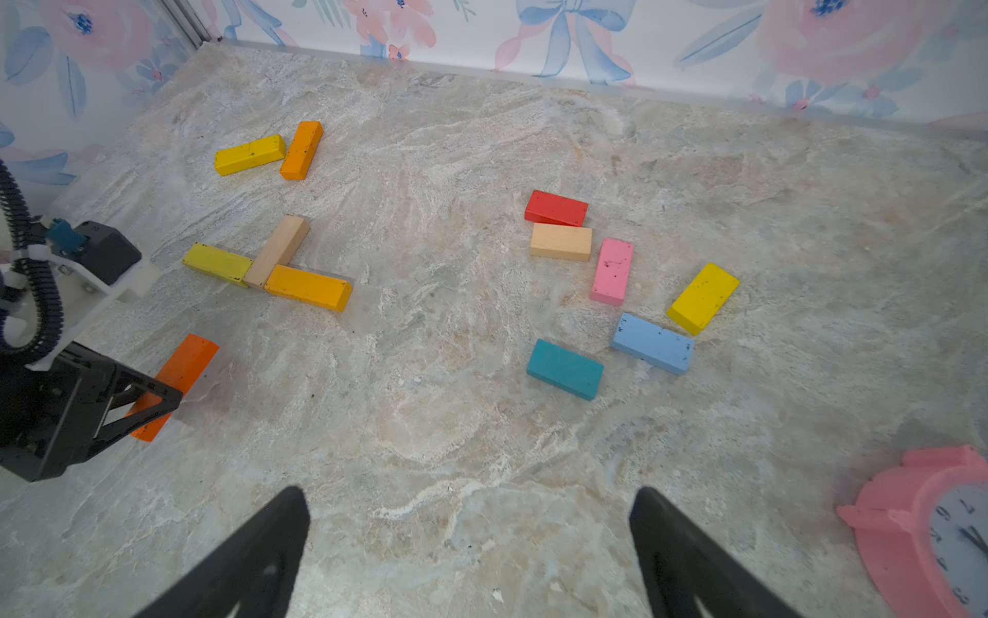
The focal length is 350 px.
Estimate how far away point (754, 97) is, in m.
0.43
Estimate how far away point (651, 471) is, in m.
0.27
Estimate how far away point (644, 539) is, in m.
0.09
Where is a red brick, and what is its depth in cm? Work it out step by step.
Position in the image: (556, 207)
Endpoints: (528, 205), (584, 219)
Span in the image = sqrt((584 - 528)**2 + (219 - 205)**2) = 58 px
True span ~ 6.1 cm
Distance = focal length * true span / span in the image = 350 * 6.1 / 58 = 36.8 cm
